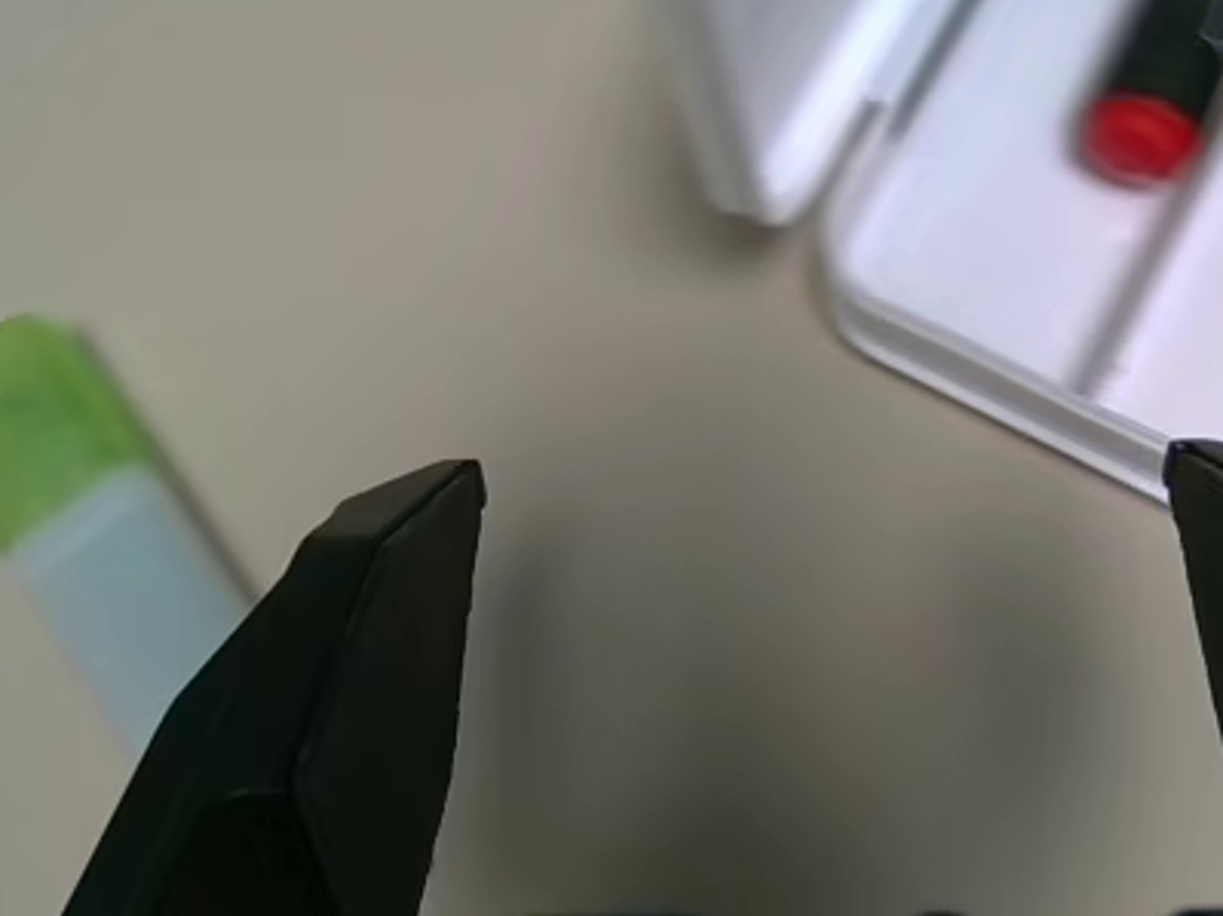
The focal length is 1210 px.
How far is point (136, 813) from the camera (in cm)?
7.4
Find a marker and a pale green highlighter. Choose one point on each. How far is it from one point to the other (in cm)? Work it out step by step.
Marker: at (1157, 93), depth ≈ 18.0 cm
Pale green highlighter: at (53, 461), depth ≈ 19.1 cm
Offset across the image ≈ 18.1 cm
Depth offset = 19.1 - 18.0 = 1.1 cm
Total distance = sqrt(offset across the image^2 + depth offset^2) = sqrt(18.1^2 + 1.1^2) = 18.1 cm
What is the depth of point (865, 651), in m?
0.18
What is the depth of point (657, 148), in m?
0.20
